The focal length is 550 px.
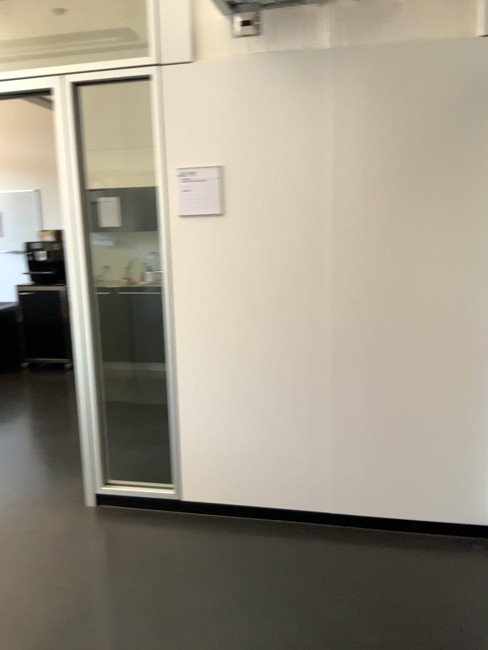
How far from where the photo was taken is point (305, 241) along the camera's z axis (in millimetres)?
2428

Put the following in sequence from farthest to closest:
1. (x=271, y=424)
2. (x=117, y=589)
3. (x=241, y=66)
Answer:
1. (x=271, y=424)
2. (x=241, y=66)
3. (x=117, y=589)

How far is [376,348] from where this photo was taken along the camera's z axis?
8.01 feet

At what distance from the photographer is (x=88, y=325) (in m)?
2.69

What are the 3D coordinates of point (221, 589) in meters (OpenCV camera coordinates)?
(-0.10, 1.06, 2.18)

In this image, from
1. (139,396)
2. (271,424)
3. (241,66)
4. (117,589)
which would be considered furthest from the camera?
(139,396)

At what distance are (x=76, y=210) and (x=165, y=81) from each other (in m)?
0.72

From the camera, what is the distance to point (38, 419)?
169 inches

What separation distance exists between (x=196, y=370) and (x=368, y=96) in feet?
4.72

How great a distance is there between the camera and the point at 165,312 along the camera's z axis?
2.62m

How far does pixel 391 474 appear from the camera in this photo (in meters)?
2.52

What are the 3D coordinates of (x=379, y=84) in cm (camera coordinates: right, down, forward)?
(55, -99, 225)

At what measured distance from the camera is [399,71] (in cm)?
222

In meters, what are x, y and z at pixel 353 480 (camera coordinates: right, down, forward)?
(0.51, 0.74, 2.57)

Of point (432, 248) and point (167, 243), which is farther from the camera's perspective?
point (167, 243)

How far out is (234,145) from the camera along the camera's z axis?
241 cm

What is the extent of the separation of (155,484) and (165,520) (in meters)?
0.20

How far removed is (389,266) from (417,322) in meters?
0.27

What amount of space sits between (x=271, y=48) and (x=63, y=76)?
980 mm

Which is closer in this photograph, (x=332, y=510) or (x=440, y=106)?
(x=440, y=106)

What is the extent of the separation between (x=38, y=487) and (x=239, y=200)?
6.49 feet

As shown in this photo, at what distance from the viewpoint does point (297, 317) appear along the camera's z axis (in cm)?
249
